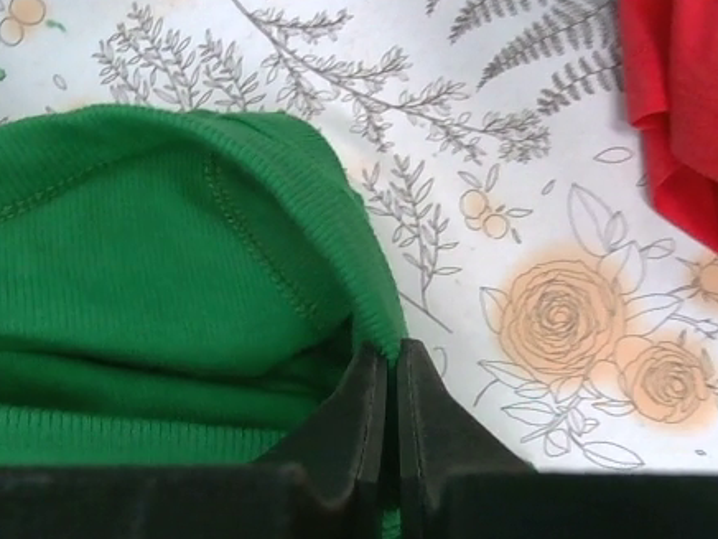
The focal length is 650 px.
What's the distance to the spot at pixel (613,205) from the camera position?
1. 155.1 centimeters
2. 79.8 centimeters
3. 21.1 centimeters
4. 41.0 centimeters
3.

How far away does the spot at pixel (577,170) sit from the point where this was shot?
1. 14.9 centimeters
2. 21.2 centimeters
2.

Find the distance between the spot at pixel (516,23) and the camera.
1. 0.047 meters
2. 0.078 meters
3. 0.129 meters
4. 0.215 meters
4.

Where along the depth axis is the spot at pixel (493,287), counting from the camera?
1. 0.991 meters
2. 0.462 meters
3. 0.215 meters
3.

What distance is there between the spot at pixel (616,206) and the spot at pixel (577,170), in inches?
0.7 inches

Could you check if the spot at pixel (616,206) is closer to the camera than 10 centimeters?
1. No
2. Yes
1.

